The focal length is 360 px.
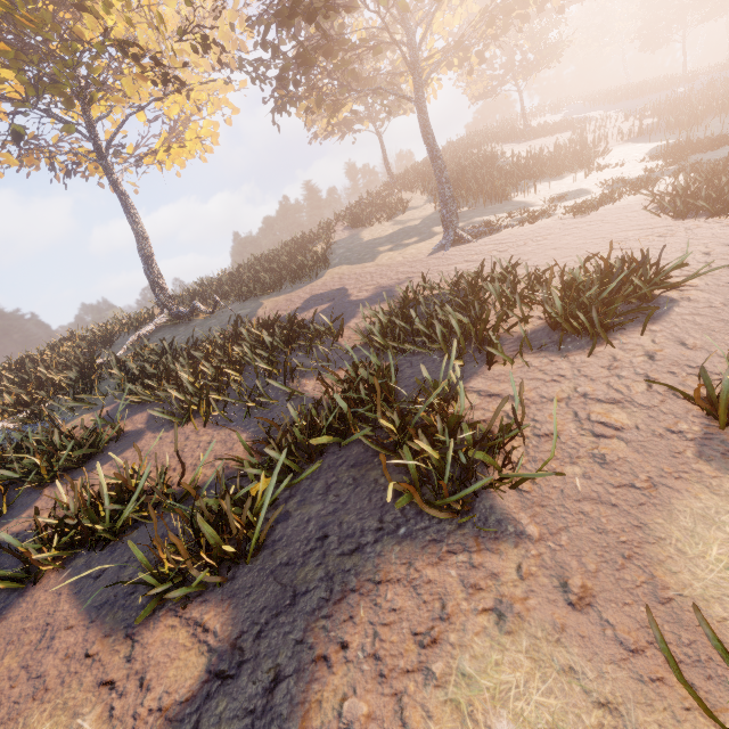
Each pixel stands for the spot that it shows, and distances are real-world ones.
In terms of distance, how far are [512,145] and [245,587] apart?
40.9 metres

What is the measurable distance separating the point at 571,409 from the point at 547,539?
7.32 ft

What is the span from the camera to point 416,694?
292cm

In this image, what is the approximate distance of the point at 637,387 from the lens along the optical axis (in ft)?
17.8

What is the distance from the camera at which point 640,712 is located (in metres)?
2.58

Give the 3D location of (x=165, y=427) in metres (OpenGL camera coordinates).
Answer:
(-4.81, -1.53, -8.82)

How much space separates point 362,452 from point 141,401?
8349mm

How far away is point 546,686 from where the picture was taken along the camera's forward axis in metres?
2.80

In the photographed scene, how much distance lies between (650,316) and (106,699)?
8.89m

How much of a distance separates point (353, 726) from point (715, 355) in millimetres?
6933

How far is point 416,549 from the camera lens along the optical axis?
4012mm

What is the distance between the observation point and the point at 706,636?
2588 millimetres

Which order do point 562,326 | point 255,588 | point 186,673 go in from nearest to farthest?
point 186,673, point 255,588, point 562,326

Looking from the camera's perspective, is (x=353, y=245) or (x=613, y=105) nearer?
(x=353, y=245)

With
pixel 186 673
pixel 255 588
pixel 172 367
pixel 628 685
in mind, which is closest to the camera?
pixel 628 685

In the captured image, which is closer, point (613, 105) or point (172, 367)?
point (172, 367)

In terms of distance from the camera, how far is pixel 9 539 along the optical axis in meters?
5.46

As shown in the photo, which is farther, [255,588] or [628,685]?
[255,588]

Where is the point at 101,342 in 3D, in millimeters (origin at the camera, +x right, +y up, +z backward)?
(-13101, 1108, -18188)

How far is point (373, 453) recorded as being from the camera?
18.6 ft

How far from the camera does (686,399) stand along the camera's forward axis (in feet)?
16.2

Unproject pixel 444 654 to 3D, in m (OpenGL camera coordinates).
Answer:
(0.69, -2.48, -3.11)

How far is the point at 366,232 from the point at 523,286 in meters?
17.5
